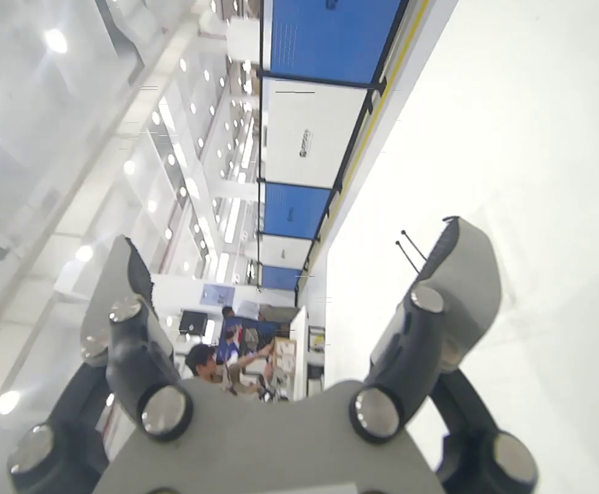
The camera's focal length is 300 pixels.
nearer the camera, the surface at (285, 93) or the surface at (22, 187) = The surface at (285, 93)
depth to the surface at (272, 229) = 4.3 metres
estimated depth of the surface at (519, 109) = 0.2 metres
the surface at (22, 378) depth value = 3.7 metres
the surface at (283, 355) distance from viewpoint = 2.0 metres
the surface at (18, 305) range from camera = 3.7 metres
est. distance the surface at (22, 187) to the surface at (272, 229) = 3.6 metres
